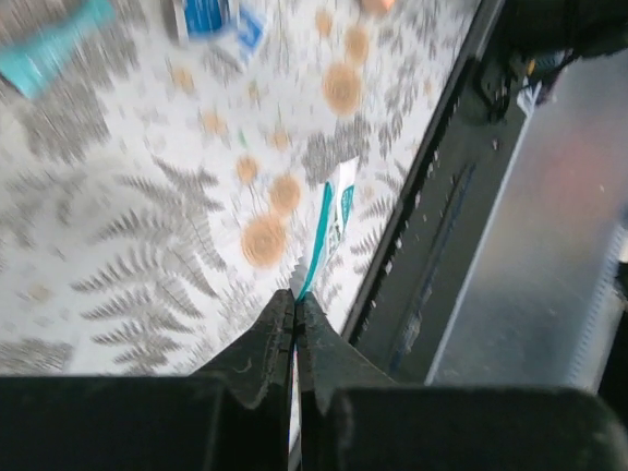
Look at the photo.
As seen in the photo, which lies farther from the camera: the point at [101, 221] or the point at [241, 329]? the point at [241, 329]
As seen in the photo, which lies farther from the camera: the point at [196, 366] or the point at [105, 45]? the point at [196, 366]
As seen in the photo, which lies farther from the camera: the point at [213, 111] or the point at [39, 116]? the point at [213, 111]
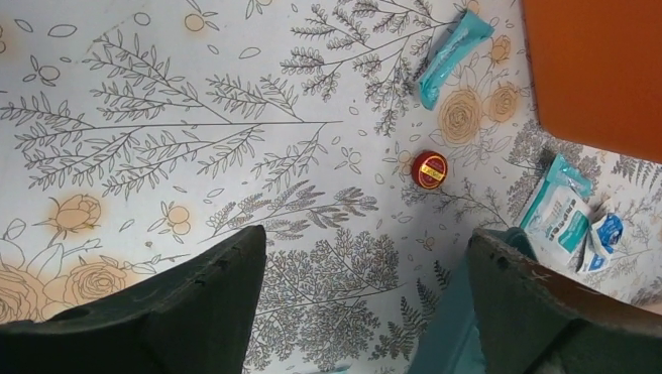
As seen in the photo, which lies farther from the camera: the point at [469, 226] or the point at [323, 217]? the point at [469, 226]
As seen in the photo, which lies farther from the camera: the point at [592, 80] or the point at [204, 298]? the point at [592, 80]
As seen in the photo, which lies farther from the camera: the point at [310, 191] or the point at [195, 95]? the point at [310, 191]
